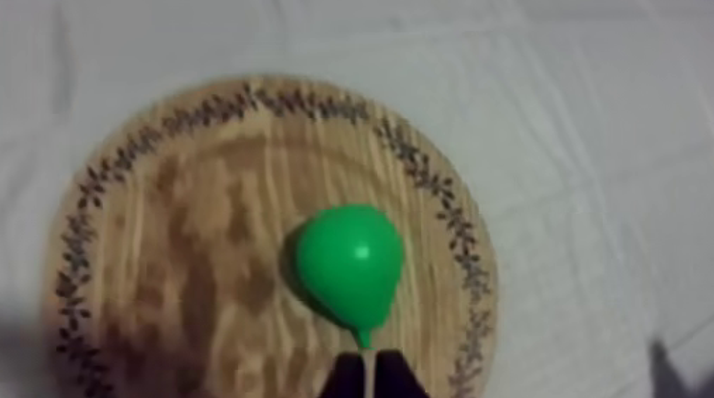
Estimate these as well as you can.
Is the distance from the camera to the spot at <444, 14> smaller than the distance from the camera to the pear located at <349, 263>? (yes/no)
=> no
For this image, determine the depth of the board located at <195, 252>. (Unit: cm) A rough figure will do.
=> about 36 cm
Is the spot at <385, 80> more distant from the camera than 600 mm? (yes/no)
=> no
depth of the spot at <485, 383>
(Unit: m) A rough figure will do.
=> about 0.36 m
